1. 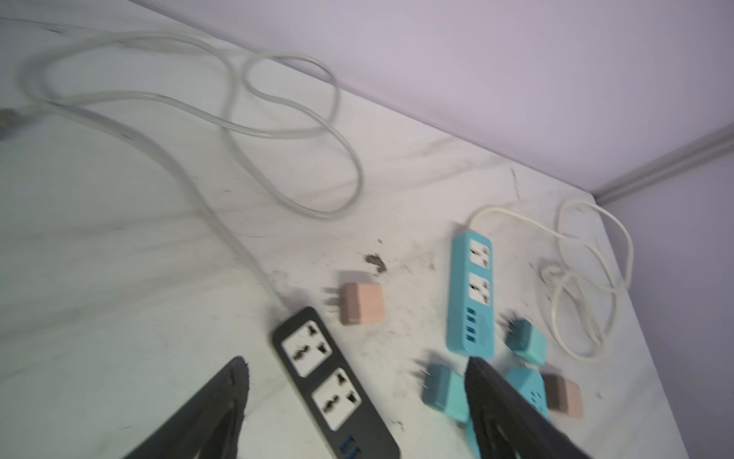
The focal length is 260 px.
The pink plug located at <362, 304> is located 19.0cm from the end effector's fingertips.
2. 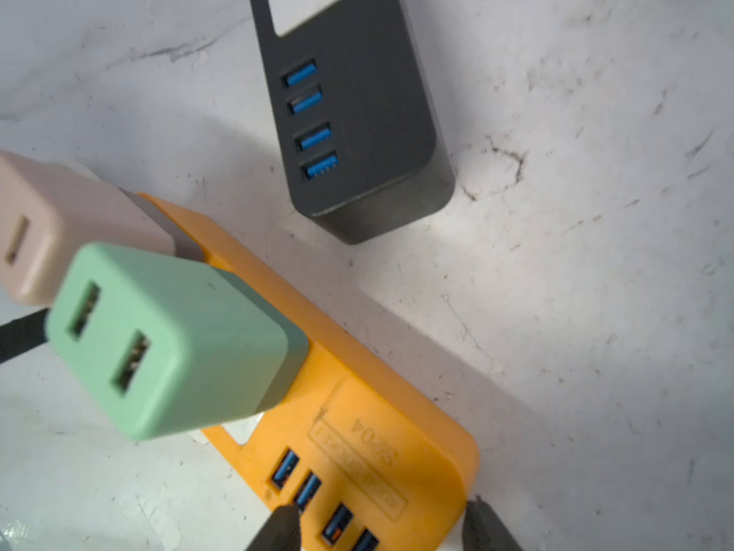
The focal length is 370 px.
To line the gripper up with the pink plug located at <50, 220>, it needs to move 7.6cm to the left.
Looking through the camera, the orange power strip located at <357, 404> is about 10.4cm away.
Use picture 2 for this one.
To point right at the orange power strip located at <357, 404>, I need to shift 0.4cm to the left and 1.9cm up.
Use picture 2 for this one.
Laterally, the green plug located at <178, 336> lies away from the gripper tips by 3.7cm to the left.
